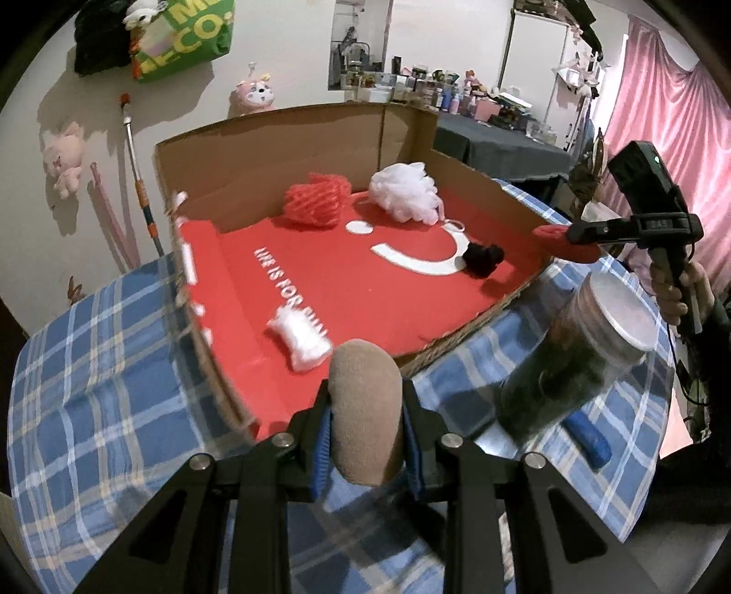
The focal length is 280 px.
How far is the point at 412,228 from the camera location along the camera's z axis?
0.34 m

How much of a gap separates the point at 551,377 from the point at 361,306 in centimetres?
16.4

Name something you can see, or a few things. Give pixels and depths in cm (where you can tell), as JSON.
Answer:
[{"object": "blue-and-white plaid cloth", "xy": [92, 365]}, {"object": "small white fluffy wad", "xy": [299, 338], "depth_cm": 19.6}, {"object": "small blue block", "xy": [589, 438], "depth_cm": 16.7}, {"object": "red netted puff", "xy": [315, 201], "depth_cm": 29.0}, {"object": "frilly white mesh bath puff", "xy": [405, 192]}, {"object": "clear cylindrical jar", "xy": [575, 357]}]

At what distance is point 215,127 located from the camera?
205 millimetres

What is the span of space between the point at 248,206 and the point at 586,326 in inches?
13.53

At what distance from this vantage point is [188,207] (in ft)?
0.81

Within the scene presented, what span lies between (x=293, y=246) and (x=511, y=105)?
1.67m

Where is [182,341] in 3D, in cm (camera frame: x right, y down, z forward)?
(-16.0, 2.1, 20.5)

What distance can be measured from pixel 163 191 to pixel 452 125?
0.98m

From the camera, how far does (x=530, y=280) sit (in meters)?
0.24

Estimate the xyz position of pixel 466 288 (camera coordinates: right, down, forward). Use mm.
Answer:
(104, -30, 277)

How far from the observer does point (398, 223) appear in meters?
0.34

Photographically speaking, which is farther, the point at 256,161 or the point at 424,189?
the point at 424,189

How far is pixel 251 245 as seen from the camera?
0.29 metres

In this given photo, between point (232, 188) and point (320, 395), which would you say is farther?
point (232, 188)

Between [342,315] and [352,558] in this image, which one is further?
[342,315]

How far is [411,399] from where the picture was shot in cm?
10.3

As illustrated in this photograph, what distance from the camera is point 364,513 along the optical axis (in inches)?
5.64
